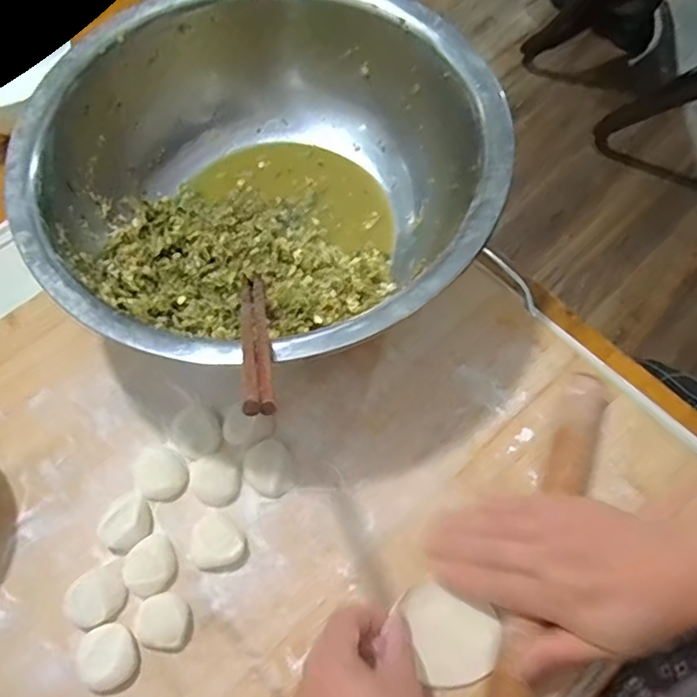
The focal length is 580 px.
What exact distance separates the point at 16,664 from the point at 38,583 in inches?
1.92

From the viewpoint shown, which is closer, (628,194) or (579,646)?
(579,646)

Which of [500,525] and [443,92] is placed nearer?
[500,525]

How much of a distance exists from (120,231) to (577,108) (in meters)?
1.17

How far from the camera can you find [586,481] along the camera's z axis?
0.40m

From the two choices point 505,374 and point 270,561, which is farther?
point 505,374

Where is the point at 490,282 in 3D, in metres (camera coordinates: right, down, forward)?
(0.118, -0.055, 0.489)

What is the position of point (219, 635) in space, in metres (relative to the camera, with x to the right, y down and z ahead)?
(-0.085, 0.189, 0.379)

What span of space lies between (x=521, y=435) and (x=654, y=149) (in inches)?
43.54

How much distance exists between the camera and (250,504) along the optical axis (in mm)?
414

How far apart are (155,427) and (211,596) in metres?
0.13

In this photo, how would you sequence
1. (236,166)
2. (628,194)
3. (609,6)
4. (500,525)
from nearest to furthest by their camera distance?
1. (500,525)
2. (236,166)
3. (628,194)
4. (609,6)

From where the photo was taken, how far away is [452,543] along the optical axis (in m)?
0.38

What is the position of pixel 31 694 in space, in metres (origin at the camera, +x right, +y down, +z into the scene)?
(-0.201, 0.220, 0.365)

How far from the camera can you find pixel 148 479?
1.359 ft

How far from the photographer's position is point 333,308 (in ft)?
1.43

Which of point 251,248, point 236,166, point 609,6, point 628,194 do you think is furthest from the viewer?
point 609,6

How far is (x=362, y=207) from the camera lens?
0.53 m

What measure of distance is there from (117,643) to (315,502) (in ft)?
0.50

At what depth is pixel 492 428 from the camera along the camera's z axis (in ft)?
1.43

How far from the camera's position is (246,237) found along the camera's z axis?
1.575 feet

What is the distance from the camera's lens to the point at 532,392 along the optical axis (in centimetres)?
44.6

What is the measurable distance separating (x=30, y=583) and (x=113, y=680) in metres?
0.10
